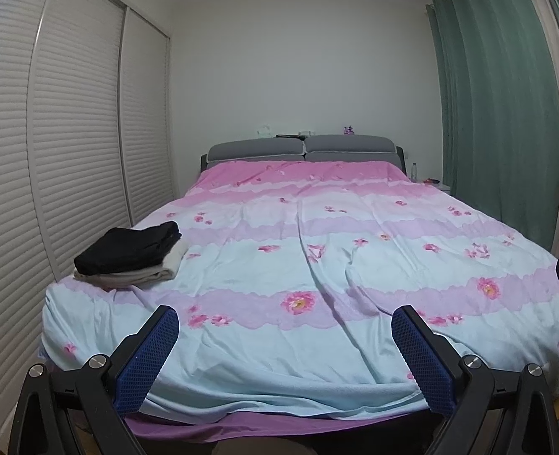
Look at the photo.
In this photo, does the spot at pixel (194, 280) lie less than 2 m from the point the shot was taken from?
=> Yes.
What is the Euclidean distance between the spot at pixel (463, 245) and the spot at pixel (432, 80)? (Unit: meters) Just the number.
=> 2.44
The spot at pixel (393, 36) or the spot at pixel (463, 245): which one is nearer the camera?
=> spot at pixel (463, 245)
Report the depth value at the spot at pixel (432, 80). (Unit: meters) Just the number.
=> 2.14
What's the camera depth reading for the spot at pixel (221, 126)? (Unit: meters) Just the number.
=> 2.50
